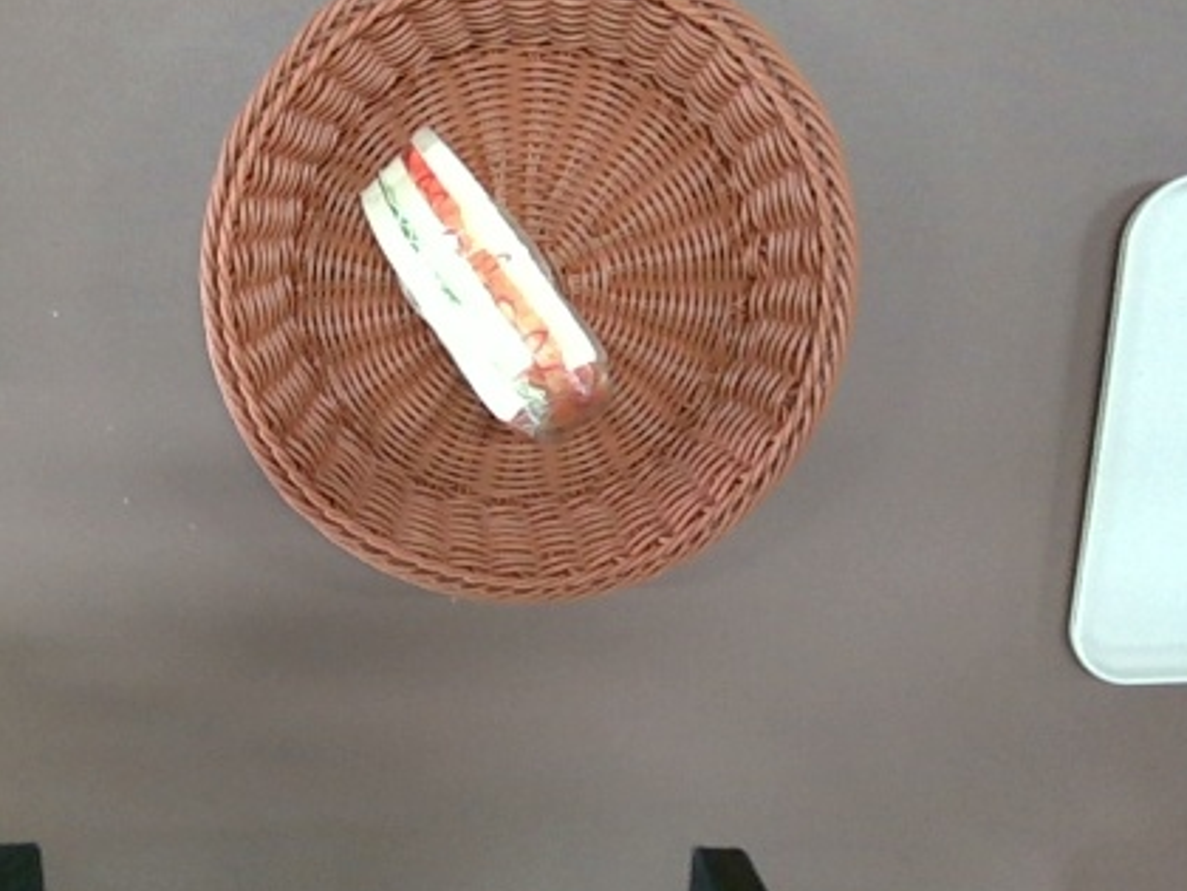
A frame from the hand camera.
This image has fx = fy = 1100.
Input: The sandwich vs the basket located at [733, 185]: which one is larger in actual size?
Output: the basket
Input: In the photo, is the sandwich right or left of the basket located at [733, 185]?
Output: left
